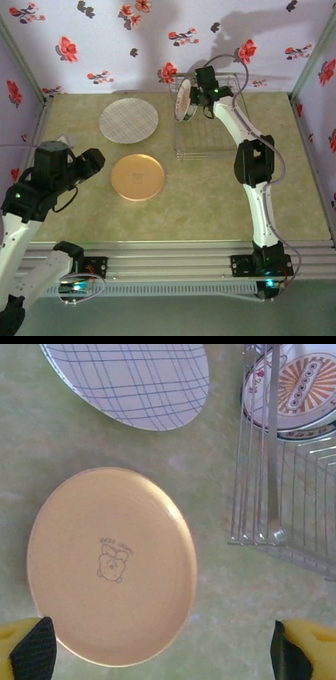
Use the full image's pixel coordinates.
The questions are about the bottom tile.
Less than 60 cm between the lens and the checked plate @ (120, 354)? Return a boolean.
True
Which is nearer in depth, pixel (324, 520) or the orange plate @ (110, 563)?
In the depth comparison of pixel (324, 520) and the orange plate @ (110, 563), the closer one is the orange plate @ (110, 563).
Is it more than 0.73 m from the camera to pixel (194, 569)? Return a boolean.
False
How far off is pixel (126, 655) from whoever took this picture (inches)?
Pixel (126, 655) is at a depth of 13.8 in.
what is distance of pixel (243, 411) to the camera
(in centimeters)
Along the camera's viewing axis, pixel (243, 411) is 55.9 cm out.
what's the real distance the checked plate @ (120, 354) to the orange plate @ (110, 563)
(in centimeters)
The estimated distance from the orange plate @ (110, 563) to the checked plate @ (120, 354) is 26.3 cm.
